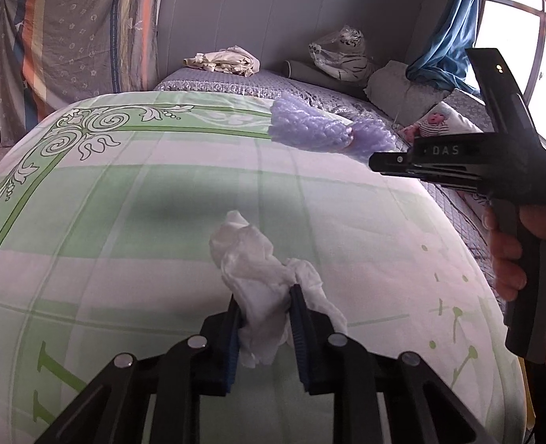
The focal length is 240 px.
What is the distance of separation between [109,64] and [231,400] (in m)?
1.868

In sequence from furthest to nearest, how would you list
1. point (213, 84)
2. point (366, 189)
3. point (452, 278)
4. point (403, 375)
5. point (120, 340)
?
1. point (213, 84)
2. point (366, 189)
3. point (452, 278)
4. point (120, 340)
5. point (403, 375)

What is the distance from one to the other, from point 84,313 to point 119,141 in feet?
0.763

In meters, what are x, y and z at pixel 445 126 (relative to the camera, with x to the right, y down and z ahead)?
(0.868, -0.494, 0.937)

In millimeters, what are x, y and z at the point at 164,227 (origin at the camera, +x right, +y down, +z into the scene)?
(-86, 3, 181)

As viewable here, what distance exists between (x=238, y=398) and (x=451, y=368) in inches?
6.47

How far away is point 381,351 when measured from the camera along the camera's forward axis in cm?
13.8

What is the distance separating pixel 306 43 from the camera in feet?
5.534

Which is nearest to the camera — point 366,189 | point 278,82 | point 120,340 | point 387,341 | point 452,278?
point 120,340

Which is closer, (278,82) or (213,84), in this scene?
(213,84)

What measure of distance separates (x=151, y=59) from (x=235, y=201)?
176.1 centimetres

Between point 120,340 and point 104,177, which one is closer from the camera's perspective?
point 120,340

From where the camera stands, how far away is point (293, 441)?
0.294ft

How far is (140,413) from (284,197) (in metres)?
0.214

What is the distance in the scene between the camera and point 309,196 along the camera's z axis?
24.9 cm

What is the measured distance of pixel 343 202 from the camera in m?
0.254

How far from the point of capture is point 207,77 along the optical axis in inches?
45.04

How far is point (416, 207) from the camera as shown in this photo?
287mm

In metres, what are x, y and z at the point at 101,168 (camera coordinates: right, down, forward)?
(-0.187, -0.062, 0.215)

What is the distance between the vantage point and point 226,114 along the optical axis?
1.205ft

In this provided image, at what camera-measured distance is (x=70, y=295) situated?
117 millimetres

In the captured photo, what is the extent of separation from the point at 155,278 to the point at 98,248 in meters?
0.058

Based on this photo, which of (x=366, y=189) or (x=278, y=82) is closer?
(x=366, y=189)
